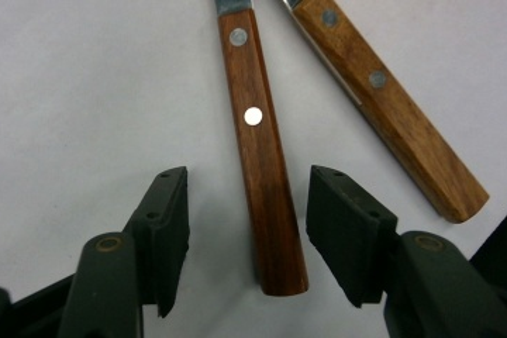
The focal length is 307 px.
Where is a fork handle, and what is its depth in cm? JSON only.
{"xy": [390, 106], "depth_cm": 10.6}
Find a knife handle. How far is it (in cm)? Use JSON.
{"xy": [264, 196], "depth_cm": 10.4}
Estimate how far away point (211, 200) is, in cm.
11.1
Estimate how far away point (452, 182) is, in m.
0.107
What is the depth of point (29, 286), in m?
0.105
